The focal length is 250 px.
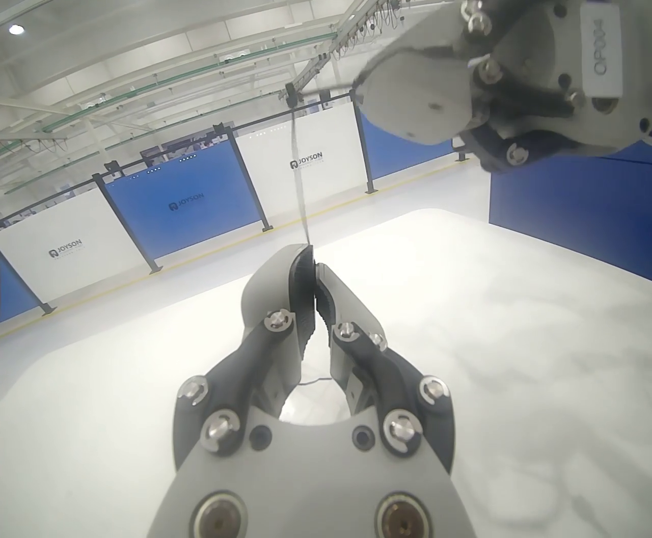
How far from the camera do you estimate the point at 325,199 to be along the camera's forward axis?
3.301m

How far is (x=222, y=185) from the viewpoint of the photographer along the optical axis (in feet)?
9.383

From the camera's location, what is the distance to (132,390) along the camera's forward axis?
35.4 cm

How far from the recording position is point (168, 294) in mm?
2384

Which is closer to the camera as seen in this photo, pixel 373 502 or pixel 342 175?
pixel 373 502

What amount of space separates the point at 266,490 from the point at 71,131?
6.131m

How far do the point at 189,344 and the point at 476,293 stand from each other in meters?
0.449

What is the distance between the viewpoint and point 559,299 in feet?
0.889

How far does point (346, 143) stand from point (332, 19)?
2.915 meters

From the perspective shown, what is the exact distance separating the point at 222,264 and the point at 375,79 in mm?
2759

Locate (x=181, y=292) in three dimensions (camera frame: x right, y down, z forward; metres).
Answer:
(-1.298, 0.219, 2.322)

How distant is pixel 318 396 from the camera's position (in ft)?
0.856

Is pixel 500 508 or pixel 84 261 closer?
pixel 500 508

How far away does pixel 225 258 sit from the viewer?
9.136 ft

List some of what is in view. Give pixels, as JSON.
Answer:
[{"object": "thin black zip tie", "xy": [300, 190]}]

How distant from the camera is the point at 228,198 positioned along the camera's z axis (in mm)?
2946

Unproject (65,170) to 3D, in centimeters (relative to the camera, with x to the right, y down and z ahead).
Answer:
(-415.8, -163.7, 373.6)

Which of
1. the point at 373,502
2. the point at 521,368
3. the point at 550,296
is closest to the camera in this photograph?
the point at 373,502
